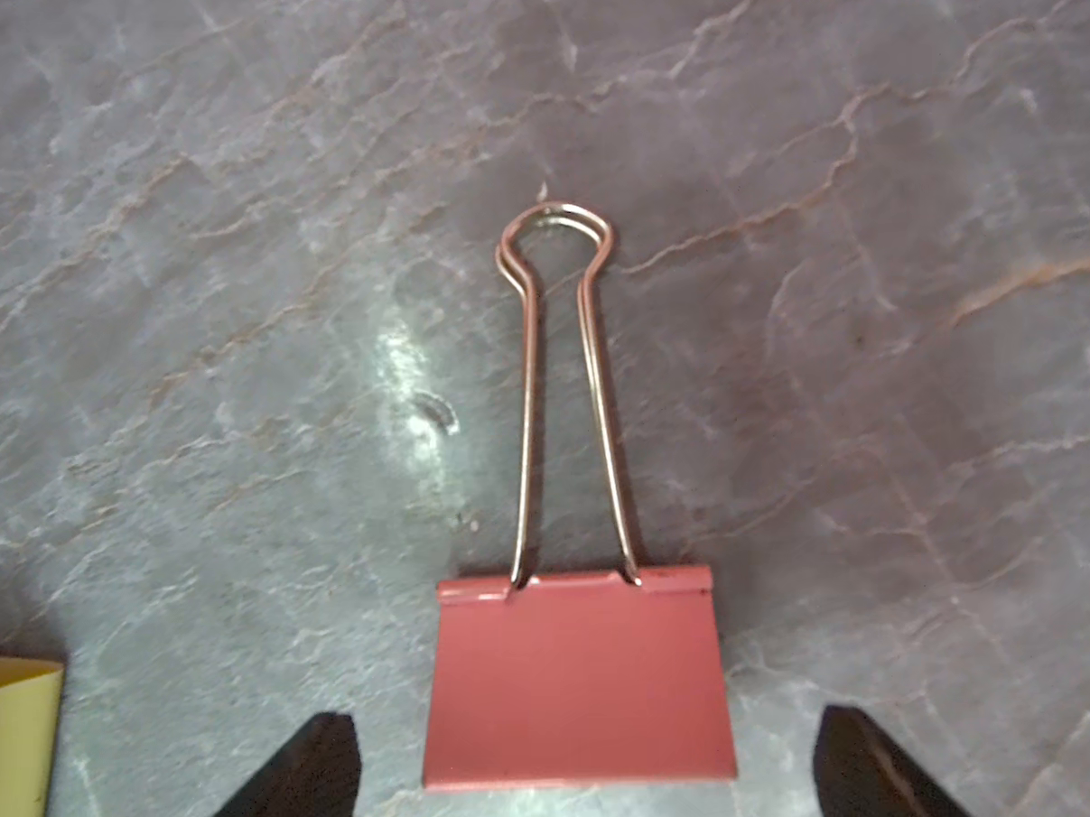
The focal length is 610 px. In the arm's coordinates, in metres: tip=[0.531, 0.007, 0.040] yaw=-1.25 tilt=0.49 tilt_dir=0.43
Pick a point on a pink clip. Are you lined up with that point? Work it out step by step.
Pink clip: at (575, 678)
Going straight down, the gripper lands at: (581, 746)
Offset right in the picture: about -0.002 m
Offset up in the picture: about 0.008 m
Picture right, in the arm's axes = (cos(yaw), sin(yaw)) = (cos(-1.25), sin(-1.25)) = (0.315, -0.949)
Picture up, in the arm's axes = (-sin(yaw), cos(yaw)) = (0.949, 0.315)
Move = offset right * picture right + offset up * picture up = -0.002 * (0.315, -0.949) + 0.008 * (0.949, 0.315) = (0.007, 0.004) m
Goal = tip + move = (0.531, 0.007) + (0.007, 0.004) = (0.538, 0.011) m
Distance to move = sqrt(0.007^2 + 0.004^2) = 0.008 m
Lined up (within 0.02 m)? 0.008 < 0.02, so yes
